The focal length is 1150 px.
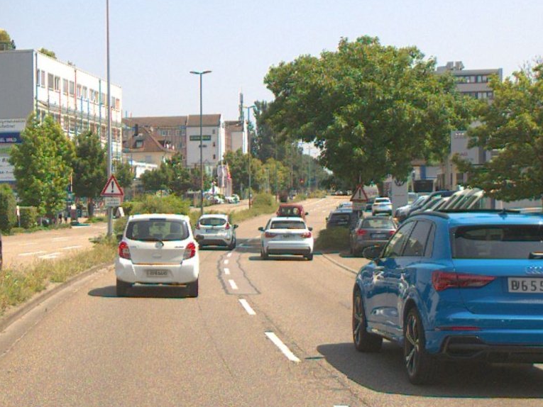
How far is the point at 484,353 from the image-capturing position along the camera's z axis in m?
9.93

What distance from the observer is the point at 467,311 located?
32.6ft

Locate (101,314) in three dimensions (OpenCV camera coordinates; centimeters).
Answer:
(-260, 163, 1746)

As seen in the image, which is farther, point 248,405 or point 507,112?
point 507,112

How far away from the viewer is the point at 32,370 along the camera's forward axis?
11.0m

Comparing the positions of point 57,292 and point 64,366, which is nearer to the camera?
point 64,366

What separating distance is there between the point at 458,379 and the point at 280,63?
47847 millimetres

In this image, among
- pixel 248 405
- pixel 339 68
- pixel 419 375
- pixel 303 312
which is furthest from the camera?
pixel 339 68

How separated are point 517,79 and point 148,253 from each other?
14340 millimetres

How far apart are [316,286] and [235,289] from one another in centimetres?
197

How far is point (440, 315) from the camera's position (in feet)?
33.2

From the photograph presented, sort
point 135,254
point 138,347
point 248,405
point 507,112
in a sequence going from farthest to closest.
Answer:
point 507,112 → point 135,254 → point 138,347 → point 248,405

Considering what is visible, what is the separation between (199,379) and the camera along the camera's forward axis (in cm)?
1082

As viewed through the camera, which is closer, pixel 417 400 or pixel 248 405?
pixel 248 405

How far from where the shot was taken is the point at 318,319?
677 inches

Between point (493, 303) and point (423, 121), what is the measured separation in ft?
124

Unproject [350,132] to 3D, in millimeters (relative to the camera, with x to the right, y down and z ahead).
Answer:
(3132, -2706, 47018)

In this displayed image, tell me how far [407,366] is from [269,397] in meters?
2.65

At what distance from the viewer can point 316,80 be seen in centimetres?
4852

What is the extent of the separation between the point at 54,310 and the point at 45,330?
116 inches

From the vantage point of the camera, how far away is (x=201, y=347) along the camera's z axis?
525 inches

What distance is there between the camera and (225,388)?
10153 millimetres

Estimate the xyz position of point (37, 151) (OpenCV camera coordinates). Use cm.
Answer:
(-1608, -343, 7777)
